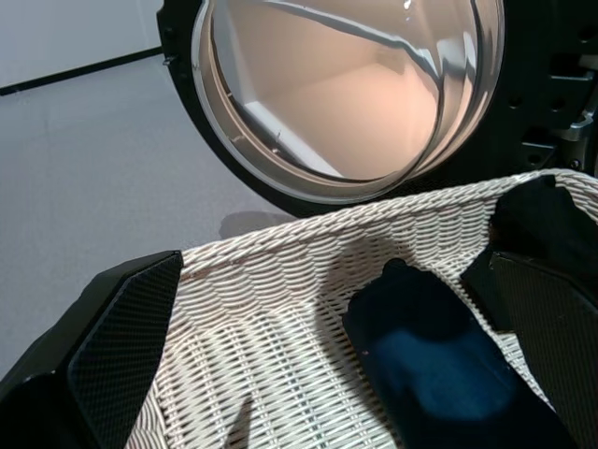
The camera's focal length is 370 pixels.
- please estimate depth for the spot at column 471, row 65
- About 28.6 cm from the camera.
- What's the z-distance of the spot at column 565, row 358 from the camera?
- 8.8 cm.
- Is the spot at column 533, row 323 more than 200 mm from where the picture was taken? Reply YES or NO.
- NO
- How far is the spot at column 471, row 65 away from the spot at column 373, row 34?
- Somewhere around 8.1 cm.
